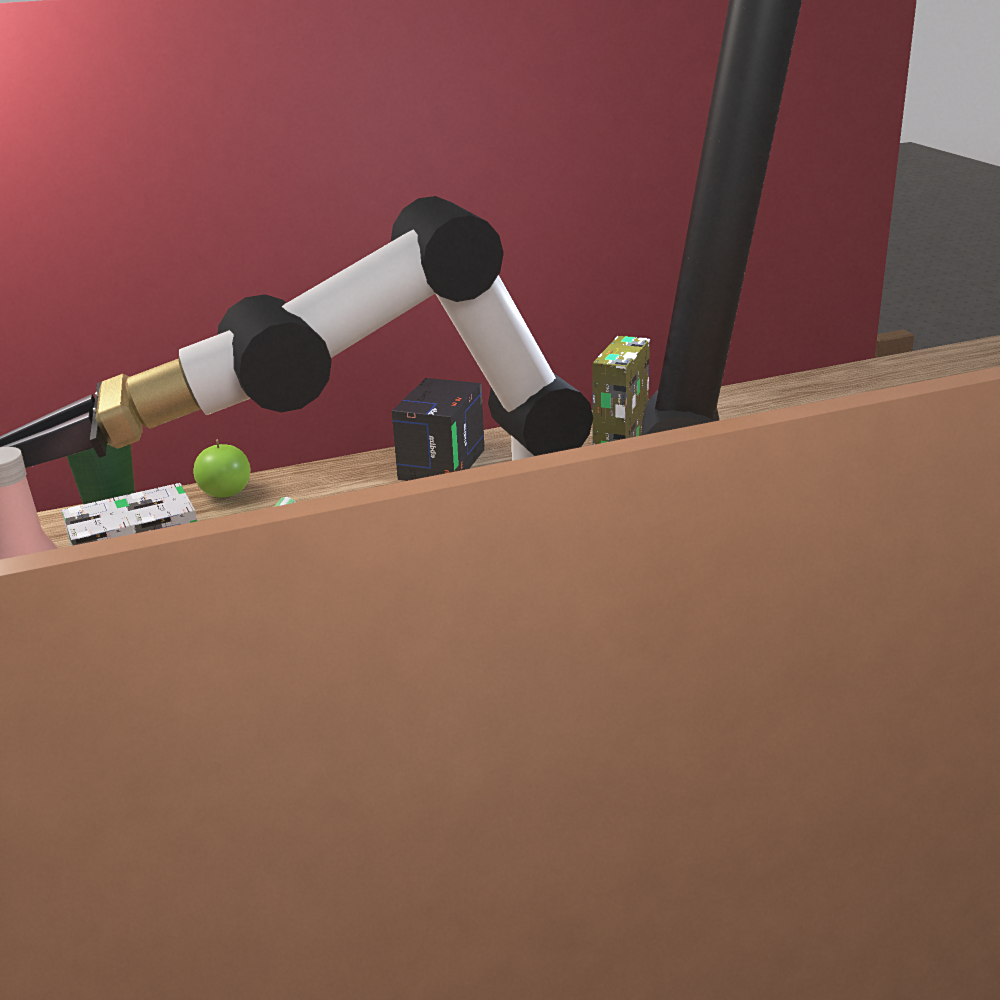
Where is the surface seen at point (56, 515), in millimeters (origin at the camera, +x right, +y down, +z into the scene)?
(-521, 18, 1389)

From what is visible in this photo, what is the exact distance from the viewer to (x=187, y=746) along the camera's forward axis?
777mm

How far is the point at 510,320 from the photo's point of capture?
1.09 m

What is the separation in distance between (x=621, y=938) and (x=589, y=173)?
47.80 inches

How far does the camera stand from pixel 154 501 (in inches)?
49.72

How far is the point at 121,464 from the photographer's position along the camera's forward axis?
1.31 meters

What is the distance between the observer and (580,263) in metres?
1.90

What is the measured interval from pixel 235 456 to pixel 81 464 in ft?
0.58

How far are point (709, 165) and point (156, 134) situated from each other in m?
0.93

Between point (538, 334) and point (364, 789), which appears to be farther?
point (538, 334)

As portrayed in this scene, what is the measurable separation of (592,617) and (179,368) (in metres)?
0.39

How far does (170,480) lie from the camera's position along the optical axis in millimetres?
1823

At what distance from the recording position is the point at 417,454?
55.55 inches

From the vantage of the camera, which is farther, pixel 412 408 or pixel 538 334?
pixel 538 334

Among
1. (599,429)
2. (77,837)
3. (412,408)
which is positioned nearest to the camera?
(77,837)

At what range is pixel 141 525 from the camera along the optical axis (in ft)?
4.01

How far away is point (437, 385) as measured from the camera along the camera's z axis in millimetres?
1457

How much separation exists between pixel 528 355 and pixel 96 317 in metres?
0.83

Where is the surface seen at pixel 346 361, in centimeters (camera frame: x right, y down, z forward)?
(-23.9, -21.5, 183.9)

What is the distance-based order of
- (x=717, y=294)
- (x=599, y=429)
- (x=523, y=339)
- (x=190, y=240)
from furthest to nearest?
(x=190, y=240)
(x=599, y=429)
(x=523, y=339)
(x=717, y=294)

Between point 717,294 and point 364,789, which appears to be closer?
point 364,789

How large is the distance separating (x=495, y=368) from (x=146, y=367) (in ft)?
2.66

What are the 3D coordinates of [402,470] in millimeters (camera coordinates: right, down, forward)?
(-118, -36, 1429)
